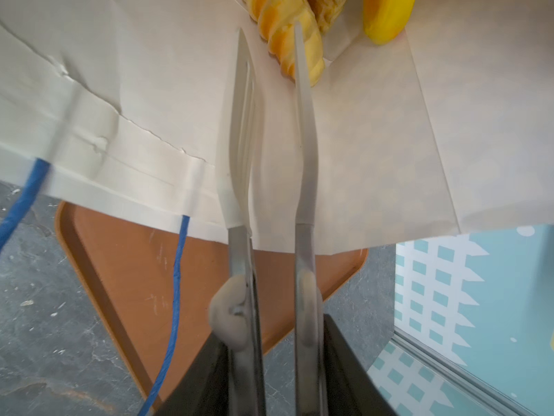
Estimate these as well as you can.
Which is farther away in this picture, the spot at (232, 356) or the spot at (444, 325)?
the spot at (444, 325)
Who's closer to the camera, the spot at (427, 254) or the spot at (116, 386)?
the spot at (116, 386)
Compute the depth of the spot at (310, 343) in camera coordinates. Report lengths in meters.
0.077 metres
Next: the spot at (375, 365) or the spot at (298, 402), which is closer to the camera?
the spot at (298, 402)
